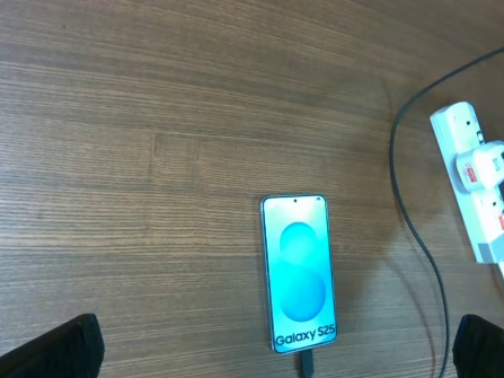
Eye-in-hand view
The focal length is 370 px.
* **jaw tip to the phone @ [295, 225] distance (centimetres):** 26
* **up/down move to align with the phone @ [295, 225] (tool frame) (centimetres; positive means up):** -10
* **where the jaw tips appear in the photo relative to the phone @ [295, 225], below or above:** below
